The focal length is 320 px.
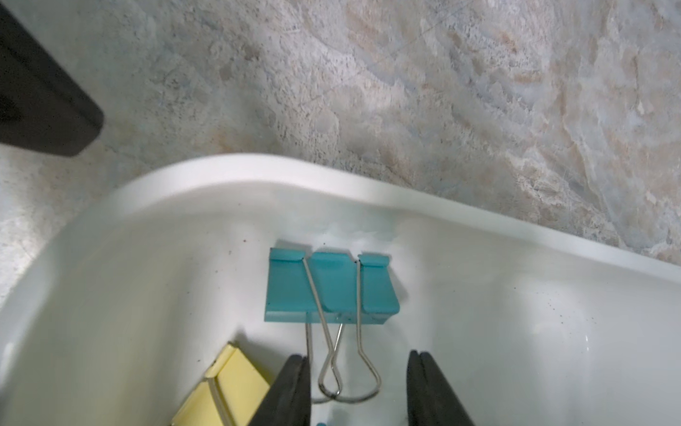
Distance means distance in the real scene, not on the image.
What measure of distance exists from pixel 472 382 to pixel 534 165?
11.6 centimetres

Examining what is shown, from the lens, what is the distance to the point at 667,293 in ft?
0.457

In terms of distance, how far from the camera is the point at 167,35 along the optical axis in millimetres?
140

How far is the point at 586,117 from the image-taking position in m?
0.194

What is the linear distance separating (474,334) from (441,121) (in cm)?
10.3

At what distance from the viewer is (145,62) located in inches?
5.35

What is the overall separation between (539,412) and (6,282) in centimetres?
23.7

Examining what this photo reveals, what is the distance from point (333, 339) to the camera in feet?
0.457

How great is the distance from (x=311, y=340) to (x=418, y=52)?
0.142 m

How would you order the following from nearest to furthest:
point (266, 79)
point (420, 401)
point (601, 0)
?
point (420, 401) → point (266, 79) → point (601, 0)

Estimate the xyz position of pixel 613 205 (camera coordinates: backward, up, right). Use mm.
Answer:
(-191, 4, 168)

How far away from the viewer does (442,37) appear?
176 millimetres

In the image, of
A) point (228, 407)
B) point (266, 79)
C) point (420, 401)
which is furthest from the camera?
point (266, 79)

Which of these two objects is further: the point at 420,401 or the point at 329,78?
the point at 329,78

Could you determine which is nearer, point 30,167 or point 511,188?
point 30,167

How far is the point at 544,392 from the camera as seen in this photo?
163 millimetres

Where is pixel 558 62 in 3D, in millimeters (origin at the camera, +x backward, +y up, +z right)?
(-194, 83, 131)

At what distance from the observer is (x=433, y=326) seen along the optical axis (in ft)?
0.499

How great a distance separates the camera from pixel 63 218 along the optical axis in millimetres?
121

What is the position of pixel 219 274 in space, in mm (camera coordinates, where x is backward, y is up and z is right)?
(-131, -23, -48)

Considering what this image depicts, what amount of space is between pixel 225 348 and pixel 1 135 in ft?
0.281

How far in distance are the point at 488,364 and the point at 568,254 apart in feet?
0.235

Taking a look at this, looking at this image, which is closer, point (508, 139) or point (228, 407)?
point (228, 407)
